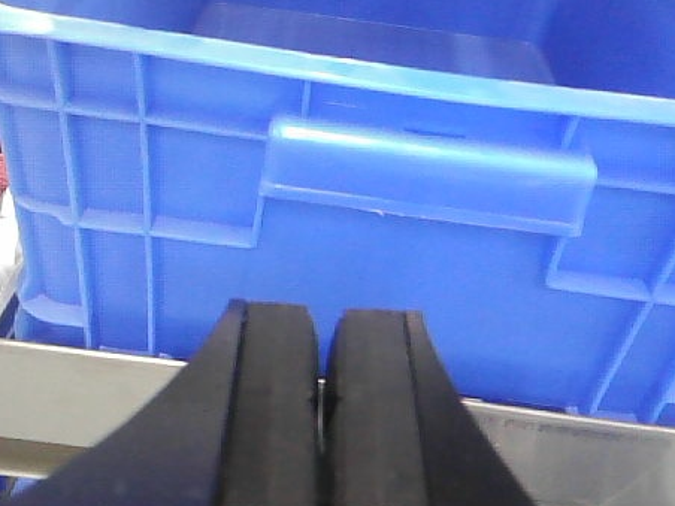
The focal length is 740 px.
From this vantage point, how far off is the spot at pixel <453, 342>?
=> roughly 329 mm
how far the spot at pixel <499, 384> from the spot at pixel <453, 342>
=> roughly 35 mm
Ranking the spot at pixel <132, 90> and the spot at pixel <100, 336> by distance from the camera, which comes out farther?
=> the spot at pixel <100, 336>
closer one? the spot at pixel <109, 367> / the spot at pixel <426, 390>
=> the spot at pixel <426, 390>
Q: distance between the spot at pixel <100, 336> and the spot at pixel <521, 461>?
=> roughly 204 mm
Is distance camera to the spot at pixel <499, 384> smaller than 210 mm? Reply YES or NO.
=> NO
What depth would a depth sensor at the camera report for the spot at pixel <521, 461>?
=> roughly 358 mm
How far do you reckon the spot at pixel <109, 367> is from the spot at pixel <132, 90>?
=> roughly 138 mm
